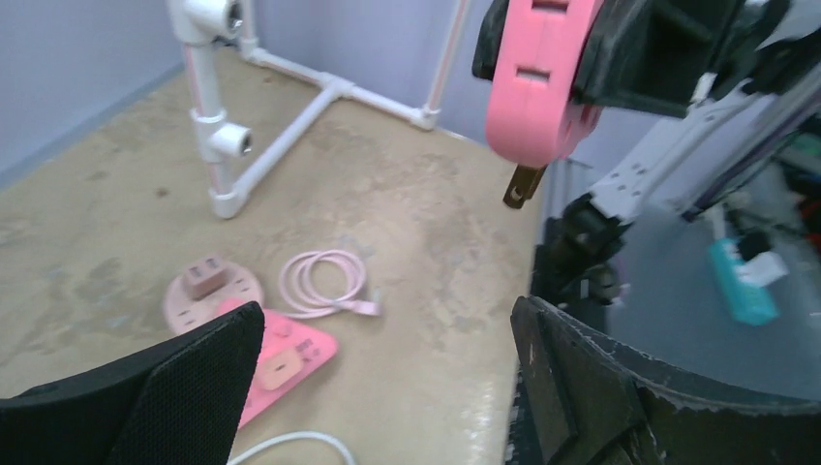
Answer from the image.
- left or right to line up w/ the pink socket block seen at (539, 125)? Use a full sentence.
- The lateral correction needed for the pink socket block seen at (539, 125) is to the right.
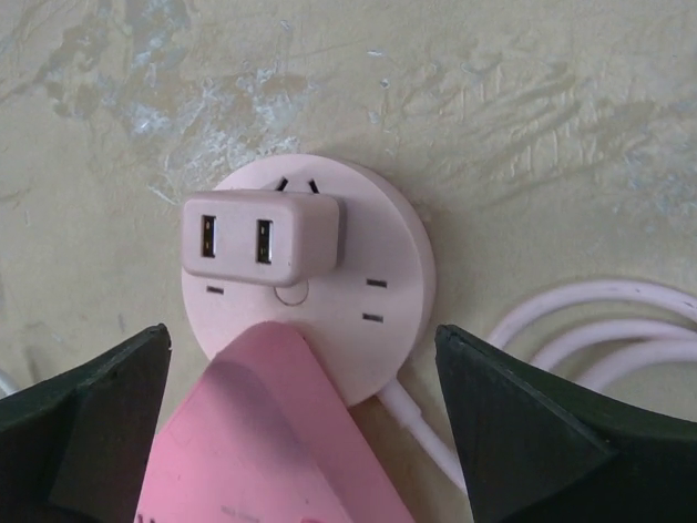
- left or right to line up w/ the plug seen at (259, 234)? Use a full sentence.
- The lateral correction needed for the plug seen at (259, 234) is to the left.
